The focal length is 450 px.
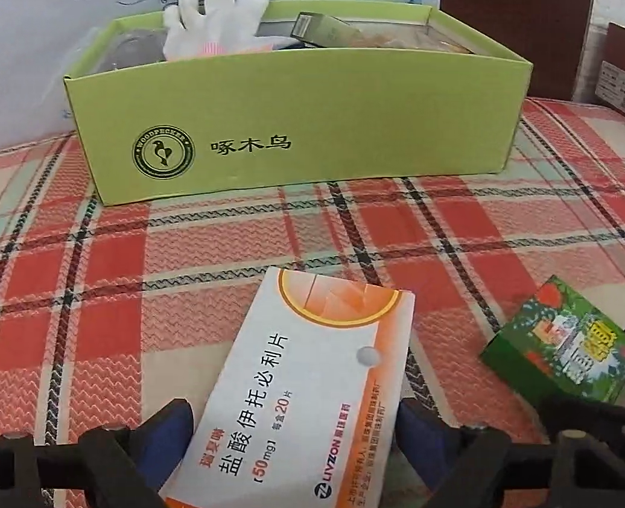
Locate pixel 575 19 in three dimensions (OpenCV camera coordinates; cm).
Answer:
(30.4, -27.8, 40.1)

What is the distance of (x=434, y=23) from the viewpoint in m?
0.352

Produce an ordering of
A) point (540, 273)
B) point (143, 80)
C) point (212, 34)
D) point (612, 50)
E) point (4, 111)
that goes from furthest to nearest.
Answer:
point (612, 50) > point (4, 111) > point (212, 34) > point (540, 273) > point (143, 80)

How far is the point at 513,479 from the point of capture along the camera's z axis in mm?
84

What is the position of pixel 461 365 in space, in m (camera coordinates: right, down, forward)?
(0.065, 0.047, 0.182)

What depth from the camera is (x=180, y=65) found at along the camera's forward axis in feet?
0.686

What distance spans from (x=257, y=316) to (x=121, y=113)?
13.8 cm

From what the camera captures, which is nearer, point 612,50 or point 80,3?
point 80,3

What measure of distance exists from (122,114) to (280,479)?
19.7 centimetres

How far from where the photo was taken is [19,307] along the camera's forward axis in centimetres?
19.6

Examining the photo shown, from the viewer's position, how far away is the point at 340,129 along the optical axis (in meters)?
0.255

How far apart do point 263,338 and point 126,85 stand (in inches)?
5.91

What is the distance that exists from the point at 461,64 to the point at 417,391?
18.4 centimetres

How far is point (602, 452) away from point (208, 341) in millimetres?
157

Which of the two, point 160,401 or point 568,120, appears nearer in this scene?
point 160,401

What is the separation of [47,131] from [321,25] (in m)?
0.271

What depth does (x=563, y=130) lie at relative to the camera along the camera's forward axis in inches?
14.66

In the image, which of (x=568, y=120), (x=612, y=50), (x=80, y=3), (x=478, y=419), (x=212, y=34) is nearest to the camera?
(x=478, y=419)

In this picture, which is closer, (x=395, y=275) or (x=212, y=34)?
(x=395, y=275)

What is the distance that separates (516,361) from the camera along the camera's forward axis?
0.552 ft

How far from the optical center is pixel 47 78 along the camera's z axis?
32.8 centimetres

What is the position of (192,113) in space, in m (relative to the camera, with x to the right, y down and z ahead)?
(-0.064, -0.077, 0.229)

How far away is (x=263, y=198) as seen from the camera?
265 millimetres
